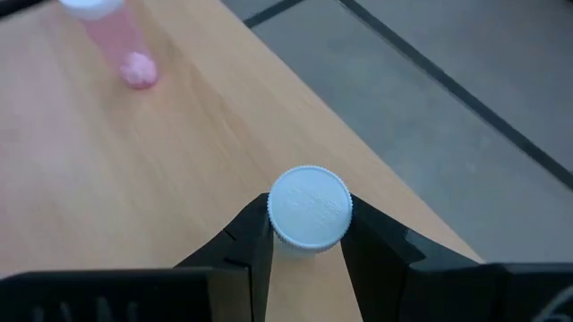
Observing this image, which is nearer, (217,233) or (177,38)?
(217,233)

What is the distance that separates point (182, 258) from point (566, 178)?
168.8 cm

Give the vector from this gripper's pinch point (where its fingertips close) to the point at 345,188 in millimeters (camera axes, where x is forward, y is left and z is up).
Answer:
(-16, -9, 9)

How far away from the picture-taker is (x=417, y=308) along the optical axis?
56 mm

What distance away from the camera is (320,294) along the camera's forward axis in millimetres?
138

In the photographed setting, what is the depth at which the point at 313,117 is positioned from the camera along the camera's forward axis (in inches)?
7.01

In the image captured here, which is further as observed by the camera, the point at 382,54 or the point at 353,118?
the point at 382,54

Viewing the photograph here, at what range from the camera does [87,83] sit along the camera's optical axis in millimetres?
183

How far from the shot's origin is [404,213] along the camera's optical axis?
15.6 cm

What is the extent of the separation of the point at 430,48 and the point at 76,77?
5.662ft

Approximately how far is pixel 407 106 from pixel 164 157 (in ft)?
4.53

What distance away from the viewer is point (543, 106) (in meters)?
1.40

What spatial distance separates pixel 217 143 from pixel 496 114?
63.33 inches

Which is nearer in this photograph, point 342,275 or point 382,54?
point 342,275

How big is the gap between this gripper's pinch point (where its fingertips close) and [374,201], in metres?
0.06

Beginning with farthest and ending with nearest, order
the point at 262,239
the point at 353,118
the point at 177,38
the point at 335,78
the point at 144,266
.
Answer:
1. the point at 335,78
2. the point at 353,118
3. the point at 177,38
4. the point at 144,266
5. the point at 262,239

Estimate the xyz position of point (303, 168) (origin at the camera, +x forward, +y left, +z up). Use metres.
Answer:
(0.096, -0.006, -0.003)

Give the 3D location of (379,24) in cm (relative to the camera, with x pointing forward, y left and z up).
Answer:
(160.4, -52.5, 75.0)

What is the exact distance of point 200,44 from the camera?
7.84 inches

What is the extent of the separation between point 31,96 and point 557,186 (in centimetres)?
167.8

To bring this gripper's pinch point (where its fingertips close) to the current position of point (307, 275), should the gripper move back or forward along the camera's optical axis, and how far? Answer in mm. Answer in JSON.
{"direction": "forward", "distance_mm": 32}

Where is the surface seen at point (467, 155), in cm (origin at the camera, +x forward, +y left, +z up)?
(125.6, -79.8, 2.0)

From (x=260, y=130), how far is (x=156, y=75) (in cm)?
7.6

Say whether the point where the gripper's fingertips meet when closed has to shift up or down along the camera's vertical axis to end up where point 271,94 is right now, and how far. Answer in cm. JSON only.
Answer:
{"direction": "up", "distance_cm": 6.0}

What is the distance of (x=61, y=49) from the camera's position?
193 mm

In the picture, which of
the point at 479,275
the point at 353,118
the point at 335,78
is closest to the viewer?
the point at 479,275

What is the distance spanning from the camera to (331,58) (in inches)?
57.96
